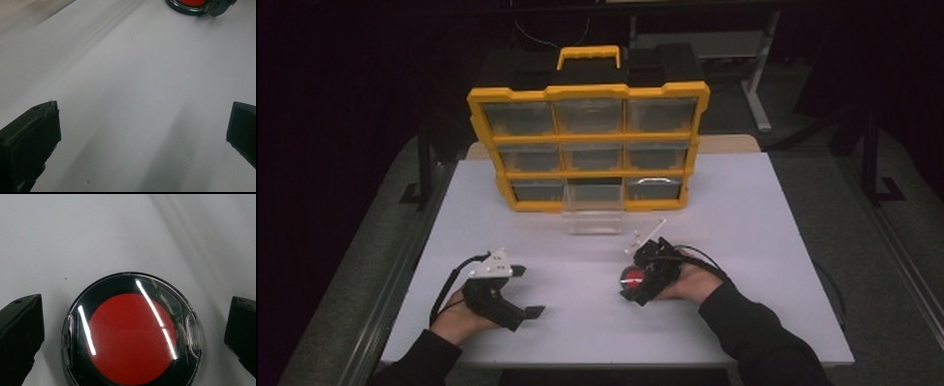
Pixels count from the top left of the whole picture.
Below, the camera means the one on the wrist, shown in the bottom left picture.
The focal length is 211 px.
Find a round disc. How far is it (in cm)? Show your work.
Pixel: (131, 340)
Edges: (62, 338), (198, 338)
Size in the image = 198 - 62 = 136 px
Physical size: about 6.0 cm
Distance from the camera = focal length * physical size / size in the image = 211 * 6.0 / 136 = 9.3 cm
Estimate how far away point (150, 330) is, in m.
0.093
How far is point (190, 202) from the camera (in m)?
0.120
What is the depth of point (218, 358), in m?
0.096
